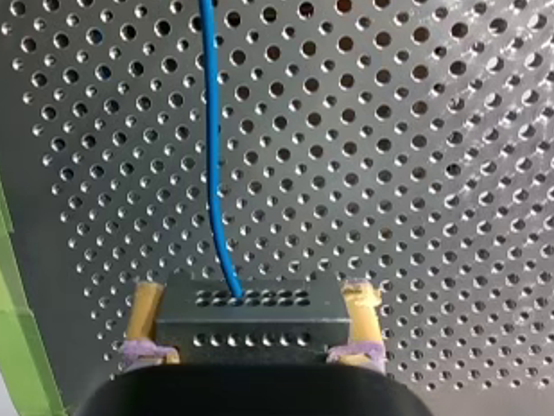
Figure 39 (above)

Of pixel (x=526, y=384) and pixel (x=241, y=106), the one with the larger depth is pixel (x=526, y=384).
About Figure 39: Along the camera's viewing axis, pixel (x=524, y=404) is 16.1 inches out.
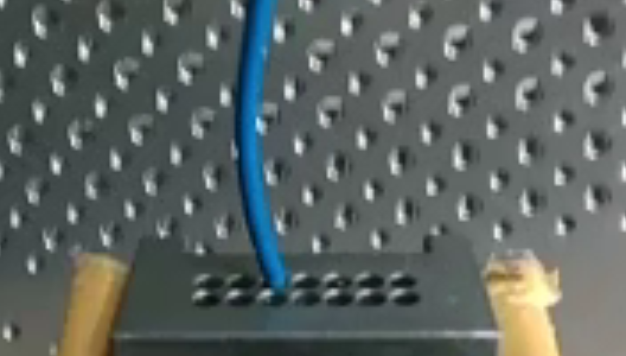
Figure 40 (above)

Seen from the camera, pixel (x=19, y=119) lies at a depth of 13.2 inches.
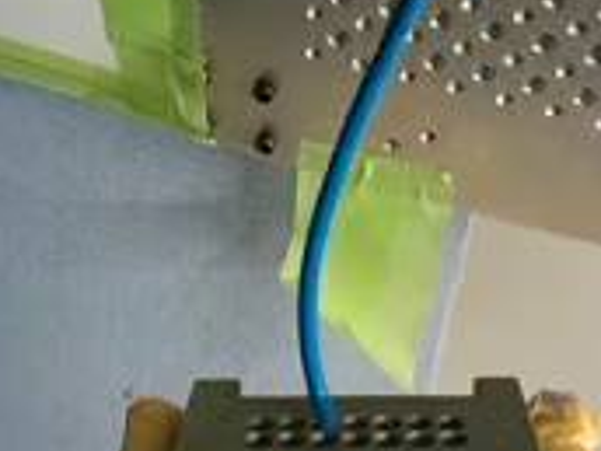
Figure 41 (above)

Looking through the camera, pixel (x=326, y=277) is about 18.9 inches away.
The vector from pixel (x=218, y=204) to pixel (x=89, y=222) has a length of 3.0 inches.
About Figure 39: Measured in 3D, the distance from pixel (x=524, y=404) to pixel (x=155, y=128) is 13.1 inches.
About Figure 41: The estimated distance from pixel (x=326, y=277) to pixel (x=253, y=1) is 5.0 inches.
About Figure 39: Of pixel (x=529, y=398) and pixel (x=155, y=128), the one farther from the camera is pixel (x=529, y=398).
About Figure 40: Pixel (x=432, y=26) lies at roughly 12.3 inches from the camera.
